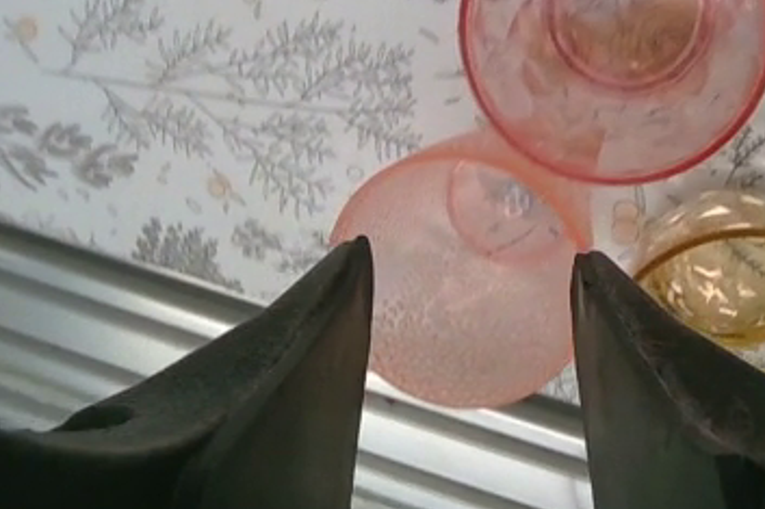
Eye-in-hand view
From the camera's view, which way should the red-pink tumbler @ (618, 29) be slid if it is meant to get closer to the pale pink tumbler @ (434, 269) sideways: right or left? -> left
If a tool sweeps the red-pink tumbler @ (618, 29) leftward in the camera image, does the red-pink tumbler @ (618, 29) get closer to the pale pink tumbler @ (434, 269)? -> yes
